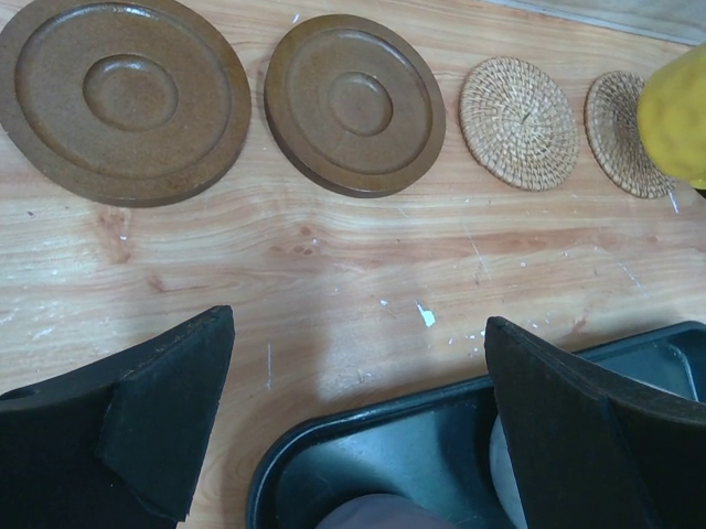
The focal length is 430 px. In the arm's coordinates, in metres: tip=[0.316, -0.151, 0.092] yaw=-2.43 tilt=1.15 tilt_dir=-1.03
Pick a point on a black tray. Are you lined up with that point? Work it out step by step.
Black tray: at (415, 446)
Spot straight below the gripper: (305, 338)
Gap right in the picture ~ 0.064 m
Gap up in the picture ~ -0.055 m
Picture right, in the arm's axes = (cos(yaw), sin(yaw)) = (cos(-2.43), sin(-2.43)) = (-0.757, -0.653)
Picture up, in the arm's axes = (-sin(yaw), cos(yaw)) = (0.653, -0.757)
Move = gap right * picture right + gap up * picture up = 0.064 * (-0.757, -0.653) + (-0.055) * (0.653, -0.757) = (-0.084, 0.000) m
Target = tip + move = (0.316, -0.151) + (-0.084, 0.000) = (0.232, -0.151) m
Length of the move = sqrt((-0.084)**2 + 0.000**2) = 0.084 m
Lined up (within 0.02 m)? 0.084 >= 0.02, so no
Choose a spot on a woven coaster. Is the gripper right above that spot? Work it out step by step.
Woven coaster: at (519, 123)
Spot straight below the gripper: (305, 338)
Gap right in the picture ~ 0.137 m
Gap up in the picture ~ 0.150 m
Picture right, in the arm's axes = (cos(yaw), sin(yaw)) = (cos(-2.43), sin(-2.43)) = (-0.757, -0.653)
Picture up, in the arm's axes = (-sin(yaw), cos(yaw)) = (0.653, -0.757)
Move = gap right * picture right + gap up * picture up = 0.137 * (-0.757, -0.653) + 0.150 * (0.653, -0.757) = (-0.006, -0.203) m
Target = tip + move = (0.316, -0.151) + (-0.006, -0.203) = (0.310, -0.354) m
Length of the move = sqrt((-0.006)**2 + (-0.203)**2) = 0.203 m
Lined up (within 0.02 m)? 0.203 >= 0.02, so no
